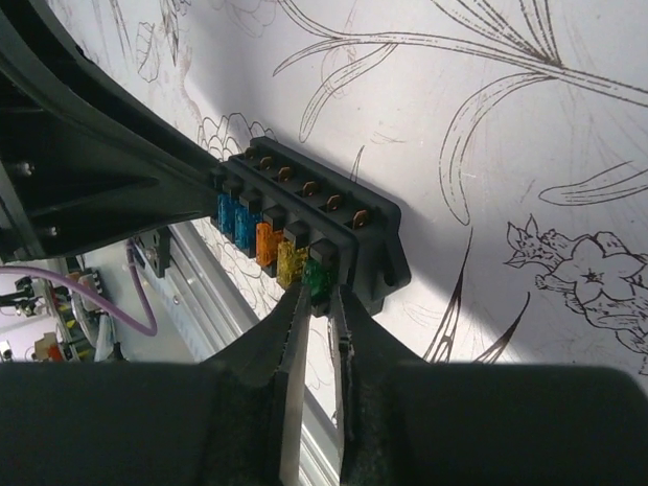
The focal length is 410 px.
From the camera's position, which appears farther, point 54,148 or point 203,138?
point 203,138

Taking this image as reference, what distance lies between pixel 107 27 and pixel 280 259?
1.077 ft

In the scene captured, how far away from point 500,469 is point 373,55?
139mm

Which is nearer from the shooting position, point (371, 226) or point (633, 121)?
point (633, 121)

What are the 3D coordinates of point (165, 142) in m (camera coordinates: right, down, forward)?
(-0.076, -0.048, 0.197)

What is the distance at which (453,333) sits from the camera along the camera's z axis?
150 mm

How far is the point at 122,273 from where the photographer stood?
57.2cm

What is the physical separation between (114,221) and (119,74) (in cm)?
25.4

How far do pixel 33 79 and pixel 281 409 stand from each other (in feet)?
0.446

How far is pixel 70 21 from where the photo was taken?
44.9 centimetres

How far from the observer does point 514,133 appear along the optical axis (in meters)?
0.112

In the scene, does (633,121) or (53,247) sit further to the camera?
(53,247)

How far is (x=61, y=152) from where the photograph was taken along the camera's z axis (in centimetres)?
15.6

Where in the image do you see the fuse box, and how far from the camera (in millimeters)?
(302, 214), 156 millimeters

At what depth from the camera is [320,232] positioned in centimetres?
14.7

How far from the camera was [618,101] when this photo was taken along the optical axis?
3.63 inches

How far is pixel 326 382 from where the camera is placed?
231mm

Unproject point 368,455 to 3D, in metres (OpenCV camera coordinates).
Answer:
(0.007, 0.031, 0.060)
